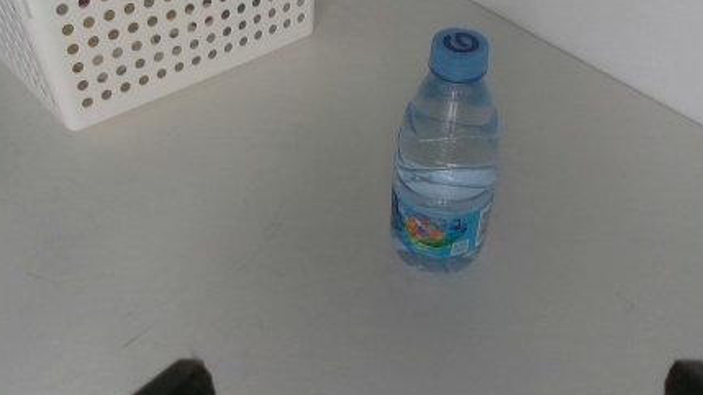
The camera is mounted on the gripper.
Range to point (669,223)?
Roughly 535mm.
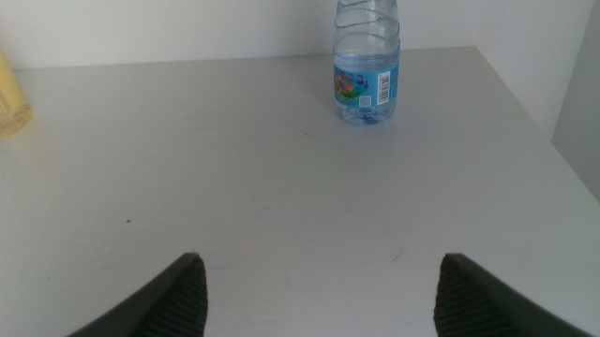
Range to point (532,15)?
Roughly 566mm.
